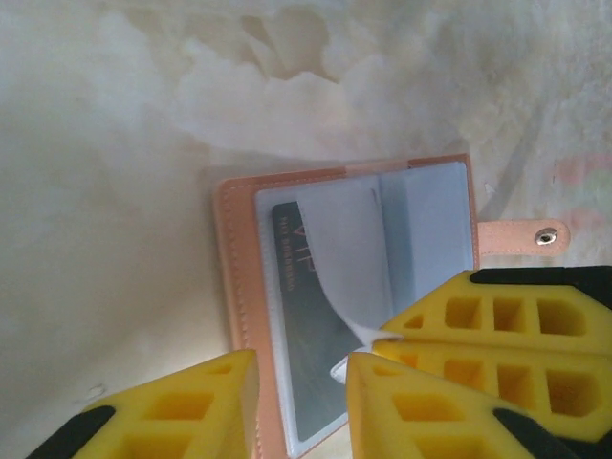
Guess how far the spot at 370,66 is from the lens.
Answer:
16.1 centimetres
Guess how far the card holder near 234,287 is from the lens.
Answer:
12.3 centimetres
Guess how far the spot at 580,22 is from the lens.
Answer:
32.9 centimetres
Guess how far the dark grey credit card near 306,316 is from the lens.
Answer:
14.1 centimetres
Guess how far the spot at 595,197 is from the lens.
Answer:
37.8 centimetres
